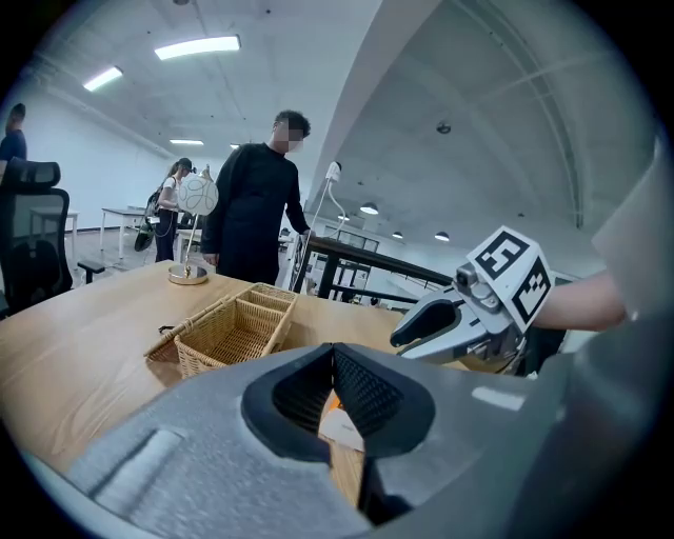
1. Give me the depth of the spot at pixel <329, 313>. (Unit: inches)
23.3 in
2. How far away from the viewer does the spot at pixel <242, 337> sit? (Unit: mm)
310 mm
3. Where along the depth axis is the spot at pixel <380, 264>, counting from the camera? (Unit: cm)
91.2 cm
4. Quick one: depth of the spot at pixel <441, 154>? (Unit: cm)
264.2 cm
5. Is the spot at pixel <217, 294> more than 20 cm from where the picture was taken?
Yes
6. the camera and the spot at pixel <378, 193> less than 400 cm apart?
No
